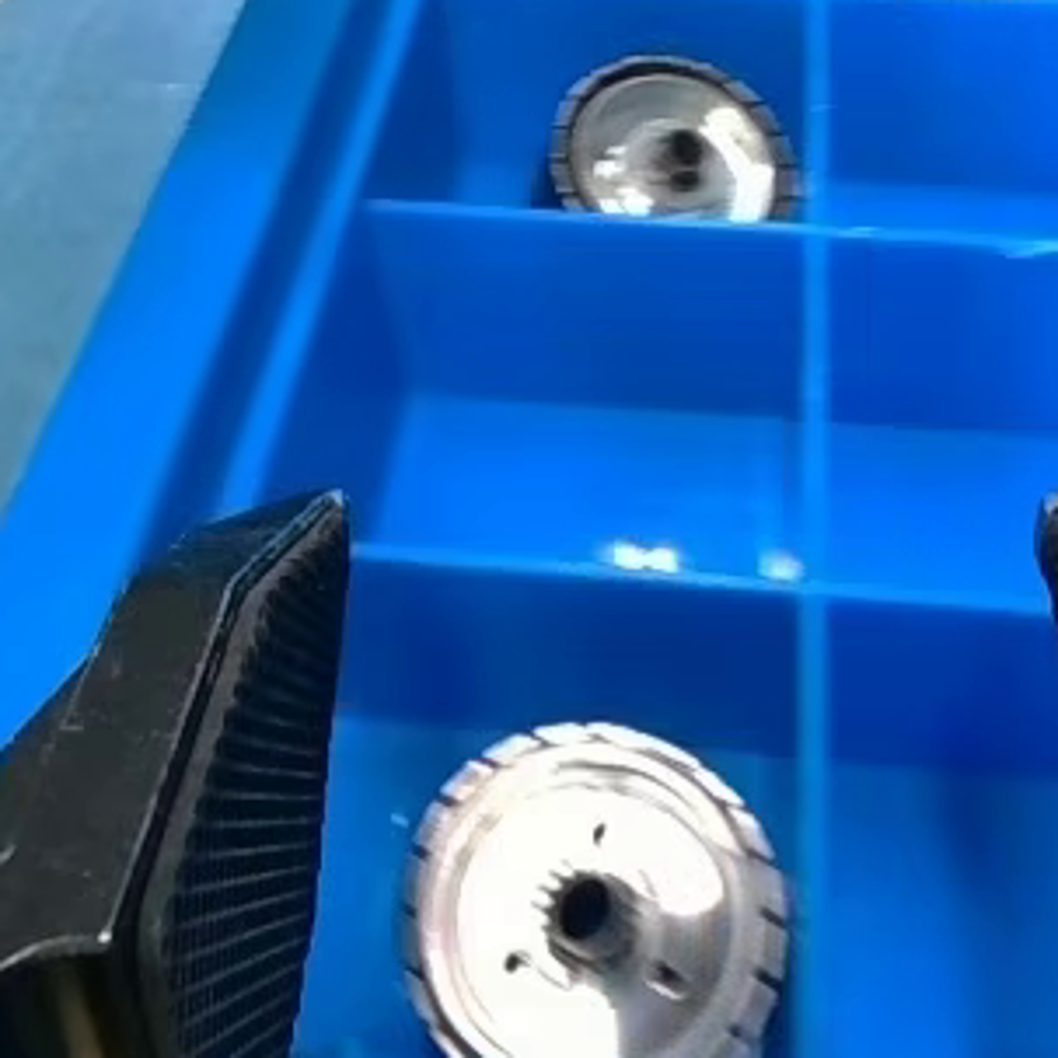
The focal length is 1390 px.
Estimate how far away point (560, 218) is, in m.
0.16
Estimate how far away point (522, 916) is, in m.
0.12
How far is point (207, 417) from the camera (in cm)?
12.1
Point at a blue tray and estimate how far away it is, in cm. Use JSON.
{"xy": [693, 483], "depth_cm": 17.6}
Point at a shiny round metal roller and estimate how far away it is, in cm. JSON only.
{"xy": [595, 895], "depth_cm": 12.2}
